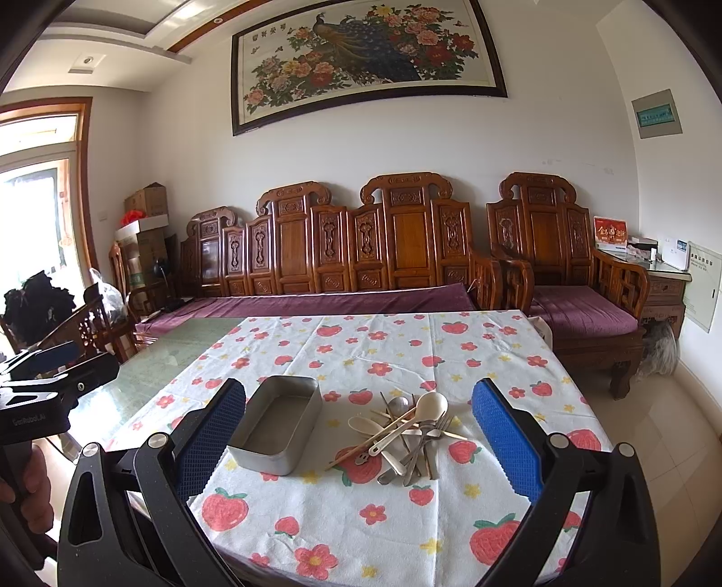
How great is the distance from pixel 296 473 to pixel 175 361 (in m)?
0.635

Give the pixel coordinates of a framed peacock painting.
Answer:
[366, 54]

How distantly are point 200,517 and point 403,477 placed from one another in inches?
12.55

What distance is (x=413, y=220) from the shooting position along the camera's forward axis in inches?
58.09

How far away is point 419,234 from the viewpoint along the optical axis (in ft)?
4.849

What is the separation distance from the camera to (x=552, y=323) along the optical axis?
87.7 centimetres

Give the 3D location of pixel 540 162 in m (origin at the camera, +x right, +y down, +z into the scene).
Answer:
(1.078, -0.844, 1.236)

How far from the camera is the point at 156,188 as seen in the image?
171.3 centimetres

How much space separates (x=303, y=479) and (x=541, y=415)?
1.406 feet

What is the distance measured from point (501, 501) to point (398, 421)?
0.228 metres

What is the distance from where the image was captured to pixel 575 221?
1.222 meters

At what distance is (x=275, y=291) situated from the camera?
67.95 inches

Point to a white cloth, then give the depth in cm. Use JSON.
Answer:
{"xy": [406, 343], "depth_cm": 73.4}

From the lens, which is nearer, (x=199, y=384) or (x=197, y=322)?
(x=199, y=384)

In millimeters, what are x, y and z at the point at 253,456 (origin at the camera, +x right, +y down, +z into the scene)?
(-161, 230, 354)

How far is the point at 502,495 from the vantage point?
0.922 ft

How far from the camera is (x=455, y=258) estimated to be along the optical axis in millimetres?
1447

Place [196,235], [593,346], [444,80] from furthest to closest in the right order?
[196,235], [444,80], [593,346]

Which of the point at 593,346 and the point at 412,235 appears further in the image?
the point at 412,235
